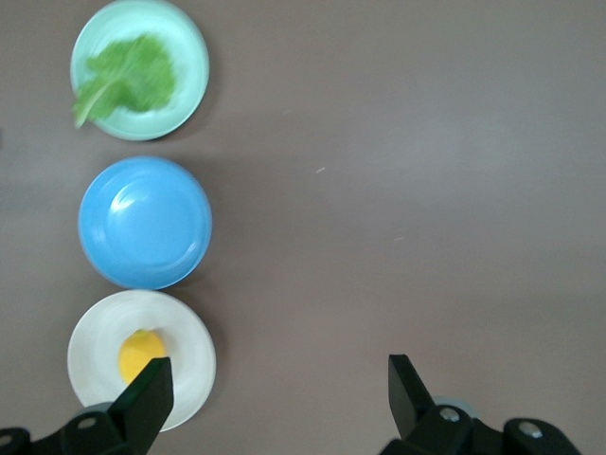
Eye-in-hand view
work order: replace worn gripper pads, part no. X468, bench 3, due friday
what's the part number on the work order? X468
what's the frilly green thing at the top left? it's a lettuce leaf.
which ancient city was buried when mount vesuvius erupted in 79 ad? pompeii was buried by the eruption, along with nearby towns like herculaneum.
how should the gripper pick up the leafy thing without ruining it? gently, with a light pinch
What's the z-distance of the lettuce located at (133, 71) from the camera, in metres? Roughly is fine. 0.51
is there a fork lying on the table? no, there isn't
